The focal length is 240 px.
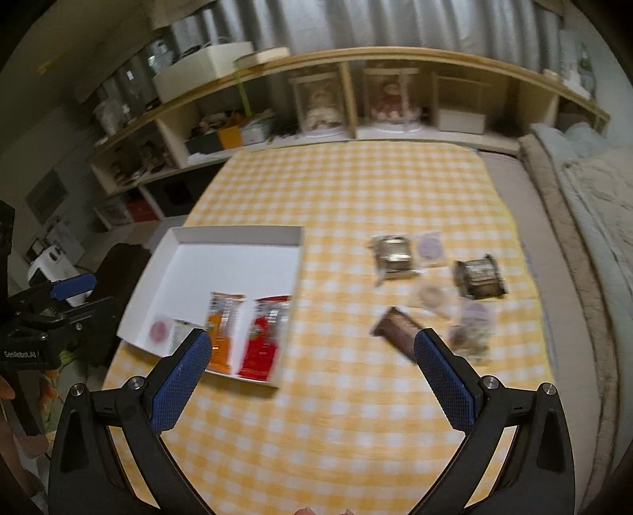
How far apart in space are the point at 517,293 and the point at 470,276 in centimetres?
10.7

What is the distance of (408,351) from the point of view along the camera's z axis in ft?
1.002

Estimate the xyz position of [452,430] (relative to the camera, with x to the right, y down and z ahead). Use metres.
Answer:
(0.181, 0.218, 0.215)

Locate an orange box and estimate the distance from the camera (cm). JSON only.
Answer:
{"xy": [230, 136], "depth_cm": 80.0}

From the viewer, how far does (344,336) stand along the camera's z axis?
1.128 ft

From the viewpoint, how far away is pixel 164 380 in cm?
6.9

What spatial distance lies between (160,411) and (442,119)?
0.878m

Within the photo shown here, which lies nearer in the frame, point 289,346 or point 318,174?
point 289,346

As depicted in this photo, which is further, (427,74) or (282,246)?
(427,74)

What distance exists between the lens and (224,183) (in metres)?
0.636

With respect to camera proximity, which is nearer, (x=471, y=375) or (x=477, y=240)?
(x=471, y=375)

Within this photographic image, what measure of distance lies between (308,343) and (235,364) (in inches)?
4.64

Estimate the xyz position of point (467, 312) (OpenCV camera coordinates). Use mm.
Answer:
(240, 81, 314)

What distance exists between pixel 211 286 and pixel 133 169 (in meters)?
1.250

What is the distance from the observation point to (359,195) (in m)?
0.521

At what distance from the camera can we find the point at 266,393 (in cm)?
30.4

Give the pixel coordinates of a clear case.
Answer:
(323,106)

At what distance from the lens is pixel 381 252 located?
40.0 cm

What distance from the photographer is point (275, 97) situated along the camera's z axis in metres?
0.835

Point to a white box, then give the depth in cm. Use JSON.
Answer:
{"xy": [461, 120], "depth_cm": 58.4}
